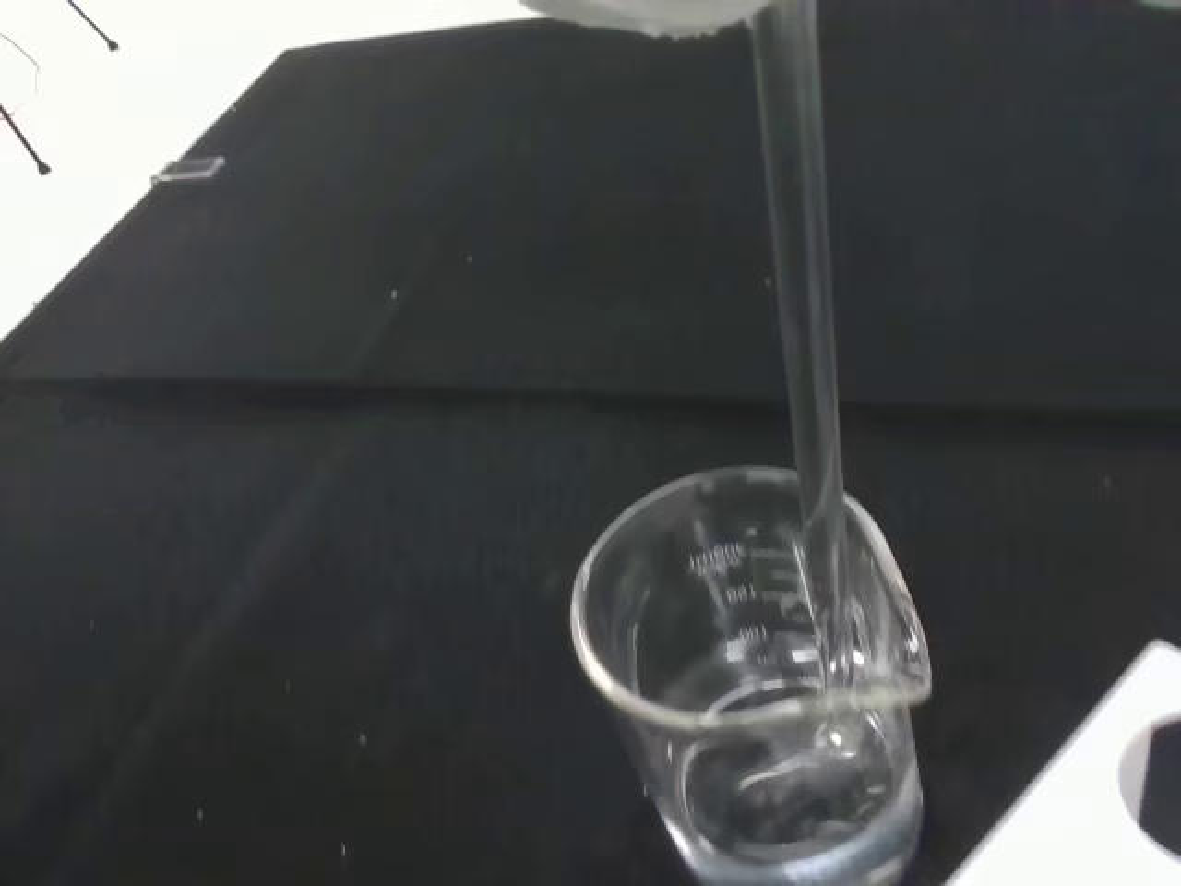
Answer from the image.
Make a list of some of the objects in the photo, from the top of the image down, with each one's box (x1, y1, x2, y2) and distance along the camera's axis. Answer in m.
1. small clear plastic piece: [151, 155, 225, 186], 0.681 m
2. clear glass beaker: [572, 467, 930, 886], 0.276 m
3. white plastic part: [948, 641, 1181, 886], 0.193 m

